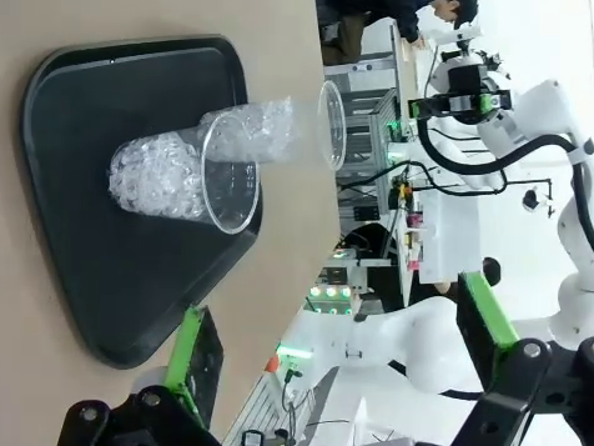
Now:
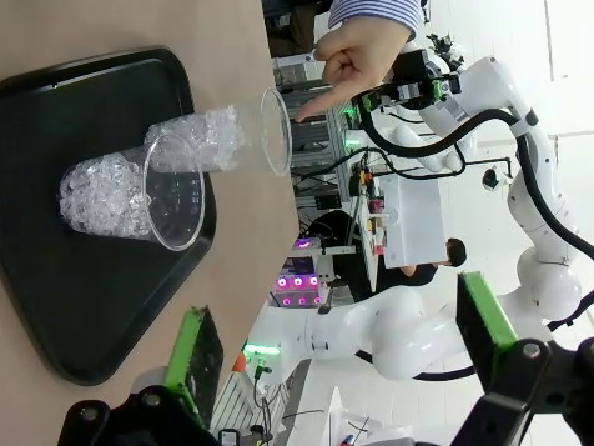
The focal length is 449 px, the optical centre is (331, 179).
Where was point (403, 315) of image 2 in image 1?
[438, 328]
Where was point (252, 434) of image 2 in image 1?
[276, 437]
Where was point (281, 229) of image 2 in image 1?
[324, 231]
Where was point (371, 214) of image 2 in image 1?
[408, 228]
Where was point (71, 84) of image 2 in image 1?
[130, 61]
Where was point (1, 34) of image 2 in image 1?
[62, 4]
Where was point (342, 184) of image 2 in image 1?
[382, 196]
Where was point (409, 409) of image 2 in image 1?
[433, 426]
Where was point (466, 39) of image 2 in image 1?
[511, 58]
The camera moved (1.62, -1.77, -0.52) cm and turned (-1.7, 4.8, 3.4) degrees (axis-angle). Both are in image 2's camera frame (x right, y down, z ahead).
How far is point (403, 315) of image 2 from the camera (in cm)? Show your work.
In image 1: (438, 328)
Lens distortion: too large to triangulate
Estimated depth ≈ 87.7 cm
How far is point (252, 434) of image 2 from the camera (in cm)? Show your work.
In image 1: (276, 437)
Lens distortion: too large to triangulate
Estimated depth ≈ 86.0 cm
